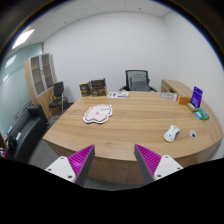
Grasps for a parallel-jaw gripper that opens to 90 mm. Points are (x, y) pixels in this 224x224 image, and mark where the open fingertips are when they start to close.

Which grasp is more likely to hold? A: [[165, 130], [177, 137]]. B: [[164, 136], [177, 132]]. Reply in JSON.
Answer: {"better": "A", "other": "finger_hits_object"}

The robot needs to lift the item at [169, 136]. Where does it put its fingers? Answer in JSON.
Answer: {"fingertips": [[165, 130], [177, 138]]}

